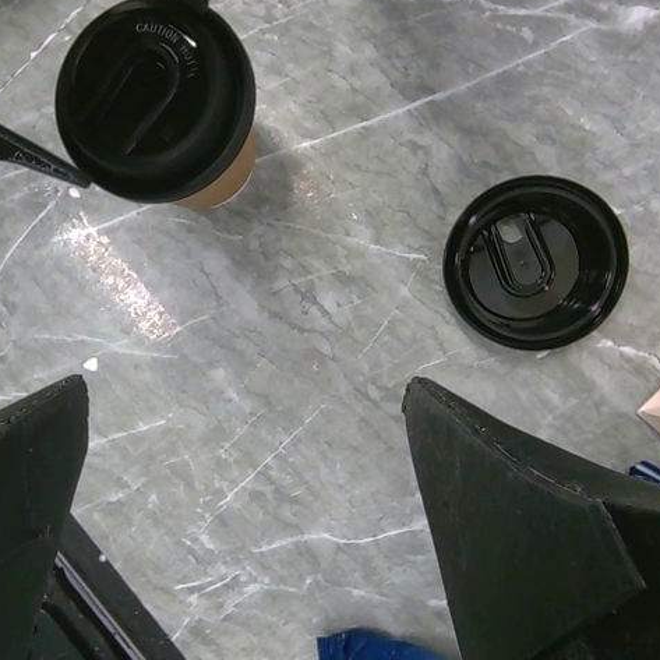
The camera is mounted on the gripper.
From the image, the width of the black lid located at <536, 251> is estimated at 89 millimetres.
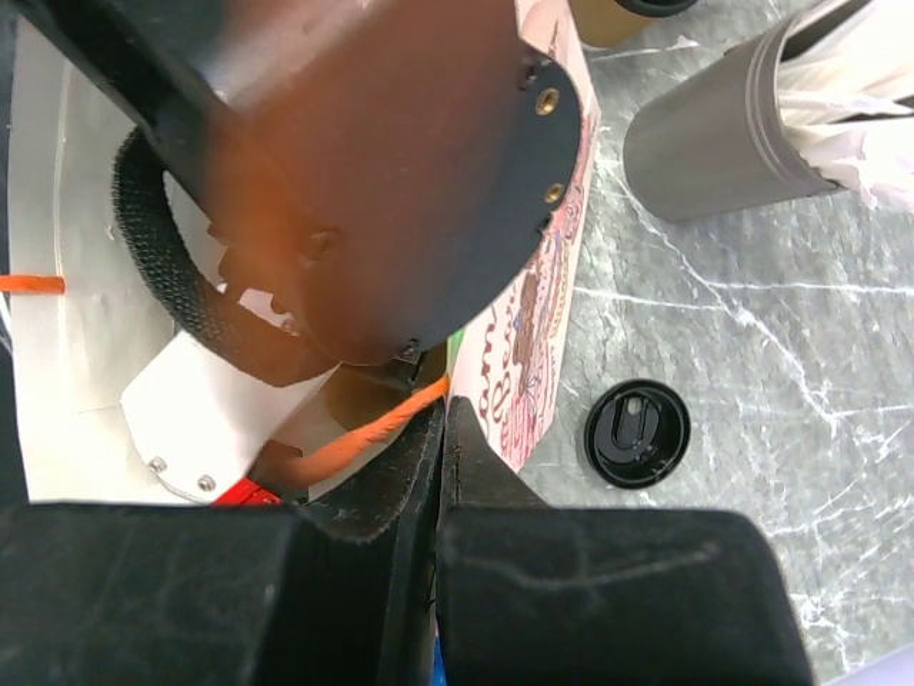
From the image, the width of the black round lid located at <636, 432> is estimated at 87 millimetres.
